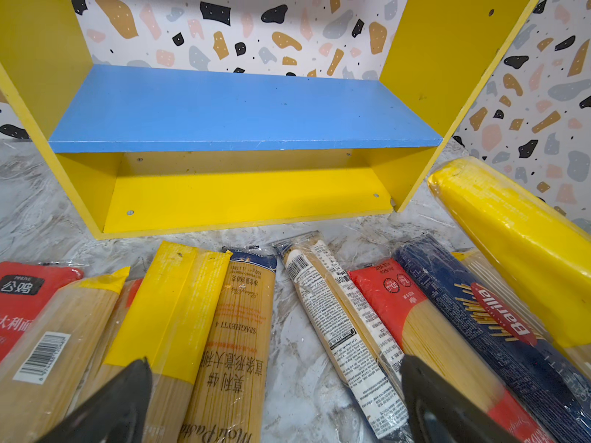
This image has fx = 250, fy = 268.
What's the depth of point (480,248) in this frame? Answer in a sentence.
=> I'd estimate 20.3 cm.
What's the depth of point (508,239) in this frame? Answer in a sentence.
=> I'd estimate 18.5 cm.
What's the depth of point (365,362) in this frame? Answer in a sentence.
=> I'd estimate 26.6 cm.
What's the depth of point (289,167) in this frame? Answer in a sentence.
=> I'd estimate 49.8 cm.
What's the depth of point (2,374) in this frame? Answer in a sentence.
=> I'd estimate 18.2 cm.
What's the depth of point (364,57) in this frame? Answer in a sentence.
=> I'd estimate 59.3 cm.
Distance from point (249,43) to point (508,239)? Answer in a sentence.
=> My estimate is 52.0 cm.
What's the distance to point (249,43) from the camera position? Tell me briefly.
=> 49.8 cm or so.
